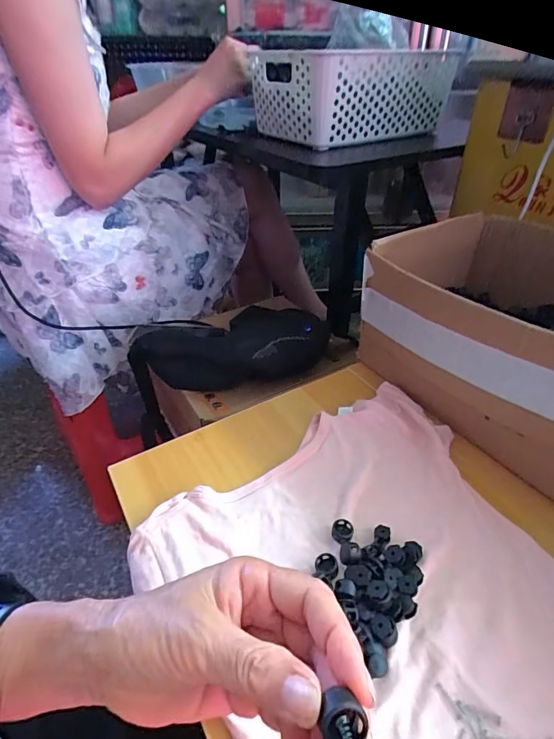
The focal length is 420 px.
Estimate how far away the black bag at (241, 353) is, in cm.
61.4
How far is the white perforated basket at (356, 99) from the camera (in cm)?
65.8
